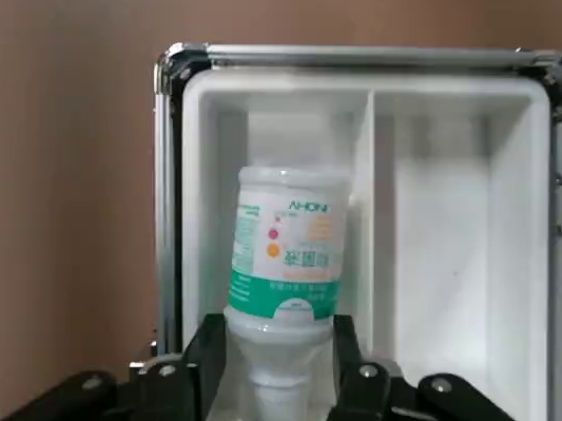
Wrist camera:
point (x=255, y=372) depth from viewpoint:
14.9 cm
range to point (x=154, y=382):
10.5 cm
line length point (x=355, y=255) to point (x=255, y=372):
6.3 cm
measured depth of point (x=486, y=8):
26.4 cm
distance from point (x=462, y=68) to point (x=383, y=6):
13.5 cm
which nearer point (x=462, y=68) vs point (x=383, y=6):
Point (x=462, y=68)
